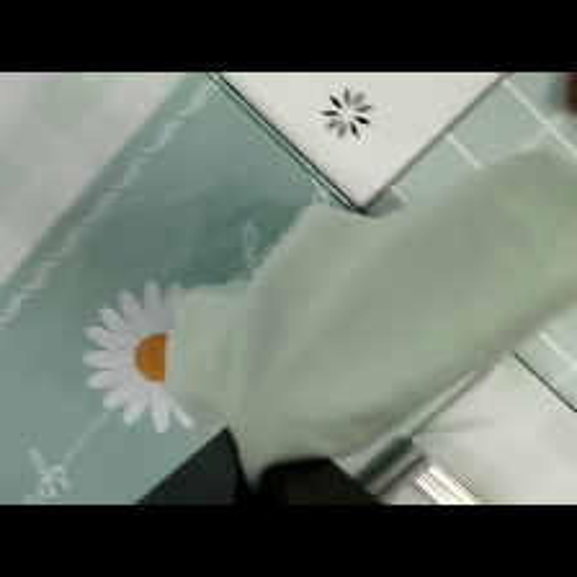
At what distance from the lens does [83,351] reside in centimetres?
47.9

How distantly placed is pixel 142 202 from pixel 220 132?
3.14 inches

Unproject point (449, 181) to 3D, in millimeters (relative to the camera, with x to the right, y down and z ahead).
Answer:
(145, -102, 432)

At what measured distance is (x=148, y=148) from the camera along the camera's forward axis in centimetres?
45.3

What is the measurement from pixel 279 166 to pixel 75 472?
299 millimetres

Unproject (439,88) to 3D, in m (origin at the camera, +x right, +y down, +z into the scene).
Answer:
(0.136, -0.168, 0.426)

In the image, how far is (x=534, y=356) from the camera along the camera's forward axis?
44.6cm

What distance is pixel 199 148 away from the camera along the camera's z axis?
449 mm

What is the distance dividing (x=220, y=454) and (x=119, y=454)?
34.8 centimetres

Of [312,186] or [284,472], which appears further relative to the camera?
[312,186]

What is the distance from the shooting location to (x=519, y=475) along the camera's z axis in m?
0.460

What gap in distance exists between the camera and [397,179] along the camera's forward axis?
0.437 metres

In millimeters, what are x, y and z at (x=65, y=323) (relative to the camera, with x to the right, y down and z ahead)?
(-149, 1, 478)

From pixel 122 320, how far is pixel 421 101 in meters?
0.279

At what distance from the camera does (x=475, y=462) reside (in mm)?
462

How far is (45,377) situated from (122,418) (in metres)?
0.072

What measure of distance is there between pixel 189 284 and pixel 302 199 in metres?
0.109

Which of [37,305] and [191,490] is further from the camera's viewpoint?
[37,305]

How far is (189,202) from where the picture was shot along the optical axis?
454 millimetres

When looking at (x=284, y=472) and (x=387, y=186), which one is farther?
(x=387, y=186)

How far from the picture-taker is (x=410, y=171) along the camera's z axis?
0.436 meters
